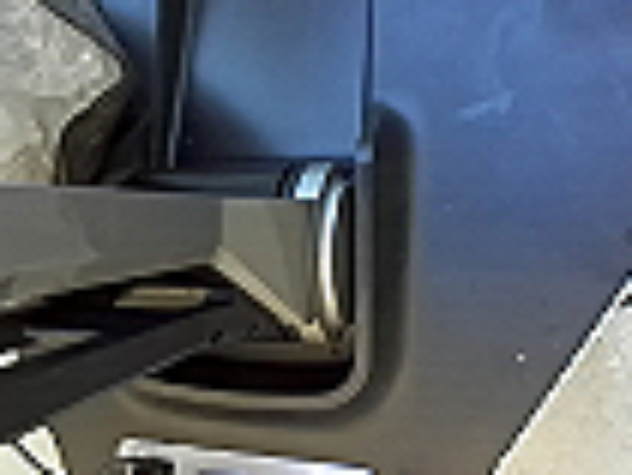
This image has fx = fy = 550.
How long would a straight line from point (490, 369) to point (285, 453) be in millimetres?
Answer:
169 millimeters.
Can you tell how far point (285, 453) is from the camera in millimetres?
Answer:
417 millimeters.
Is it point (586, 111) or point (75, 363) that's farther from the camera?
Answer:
Point (586, 111).
